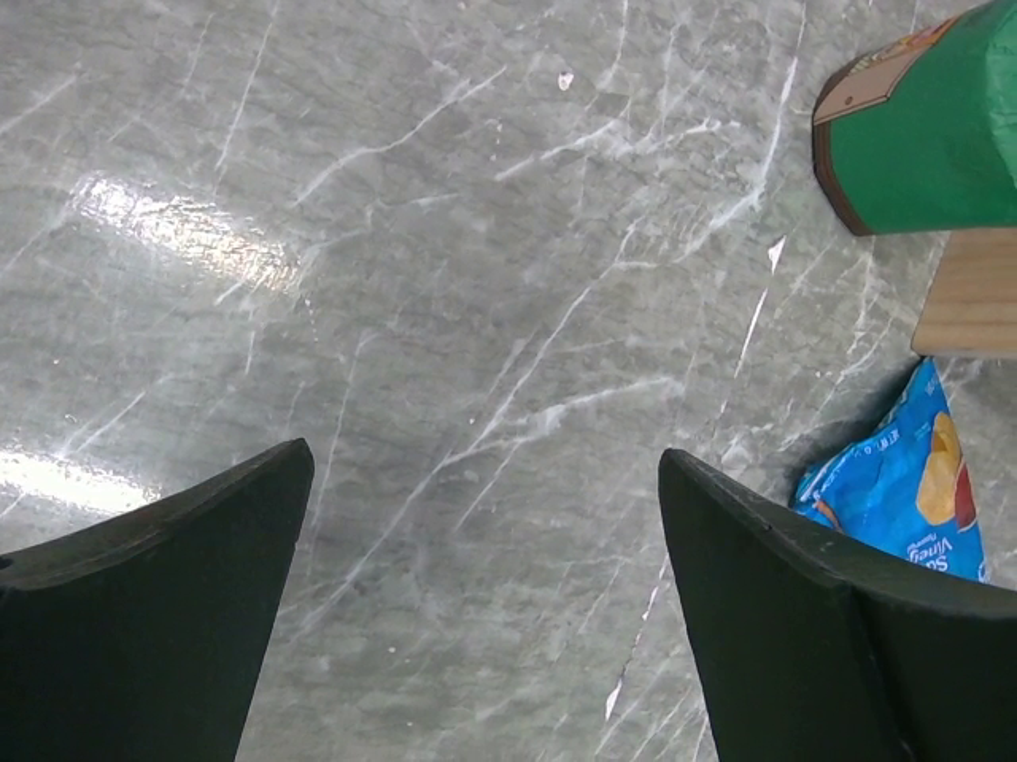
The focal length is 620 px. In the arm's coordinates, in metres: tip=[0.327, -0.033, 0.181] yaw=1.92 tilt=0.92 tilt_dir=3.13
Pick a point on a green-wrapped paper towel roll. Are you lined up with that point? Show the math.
Green-wrapped paper towel roll: pixel (916, 119)
Spot straight below the gripper: (350, 406)
Error right in the image ≈ 0.291 m
Error up in the image ≈ 0.159 m
Image right, in the arm's axes = (cos(yaw), sin(yaw)) = (cos(1.92), sin(1.92)) = (-0.342, 0.940)
Image up, in the arm's axes = (-sin(yaw), cos(yaw)) = (-0.940, -0.342)
Move = error right × image right + error up × image up = 0.291 × (-0.342, 0.940) + 0.159 × (-0.940, -0.342) = (-0.249, 0.219) m
Target = tip + move = (0.327, -0.033) + (-0.249, 0.219) = (0.078, 0.186) m
Length of the move = √((-0.249)² + 0.219²) = 0.332 m
Lined up (within 0.02 m)? 0.332 ≥ 0.02, so no
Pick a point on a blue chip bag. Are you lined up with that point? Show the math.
Blue chip bag: pixel (895, 491)
Spot straight below the gripper: (350, 406)
Error right in the image ≈ 0.340 m
Error up in the image ≈ -0.059 m
Image right, in the arm's axes = (cos(yaw), sin(yaw)) = (cos(1.92), sin(1.92)) = (-0.342, 0.940)
Image up, in the arm's axes = (-sin(yaw), cos(yaw)) = (-0.940, -0.342)
Move = error right × image right + error up × image up = 0.340 × (-0.342, 0.940) + (-0.059) × (-0.940, -0.342) = (-0.061, 0.340) m
Target = tip + move = (0.327, -0.033) + (-0.061, 0.340) = (0.266, 0.307) m
Length of the move = √((-0.061)² + 0.340²) = 0.345 m
Lined up (within 0.02 m)? 0.345 ≥ 0.02, so no
